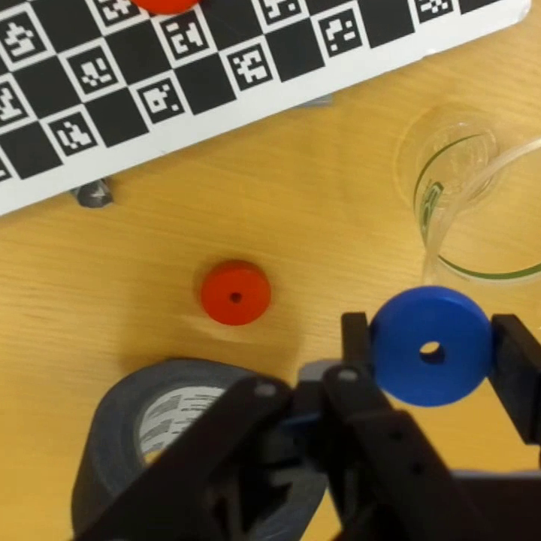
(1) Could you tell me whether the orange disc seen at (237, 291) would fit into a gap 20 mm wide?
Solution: No
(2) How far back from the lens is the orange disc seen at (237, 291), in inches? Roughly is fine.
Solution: 12
